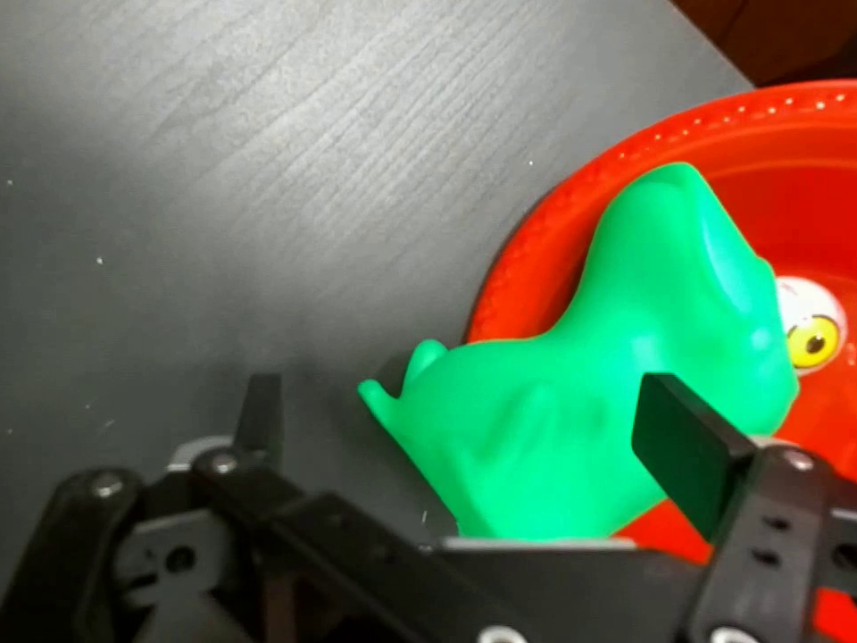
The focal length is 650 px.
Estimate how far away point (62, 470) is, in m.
0.23
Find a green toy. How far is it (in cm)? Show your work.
Location: (586, 392)
Edges: (442, 500), (765, 262)
Size in pixels = √((765 − 442)² + (500 − 262)²) = 401 px
True size ≈ 11.6 cm
Distance = focal length × true size ÷ size in pixels = 650 × 11.6 ÷ 401 = 18.8 cm
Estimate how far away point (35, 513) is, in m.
0.23
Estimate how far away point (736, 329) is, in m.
0.18
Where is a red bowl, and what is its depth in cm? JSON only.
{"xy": [827, 206], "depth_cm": 20.6}
